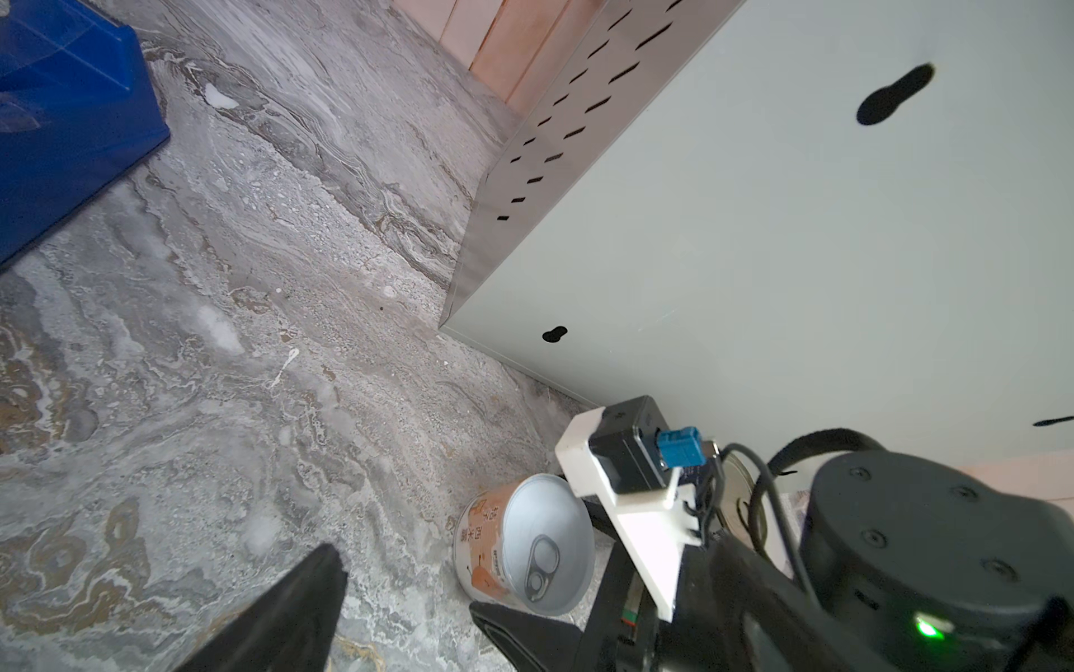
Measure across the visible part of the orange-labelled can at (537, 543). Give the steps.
Actual size ≈ 9.3 cm
Opposite edges: (458, 525), (595, 556)
Size in pixels = √((595 − 458)² + (556 − 525)²) = 140 px
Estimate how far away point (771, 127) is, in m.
0.170
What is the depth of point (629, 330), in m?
0.291
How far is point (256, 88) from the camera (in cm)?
30.6
